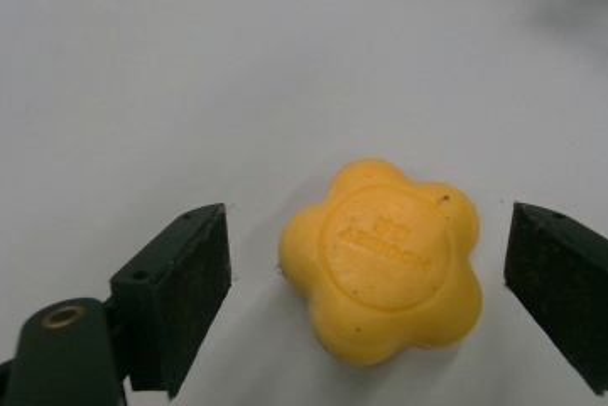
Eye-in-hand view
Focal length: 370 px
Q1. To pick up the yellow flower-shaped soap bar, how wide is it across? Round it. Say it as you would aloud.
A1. six centimetres

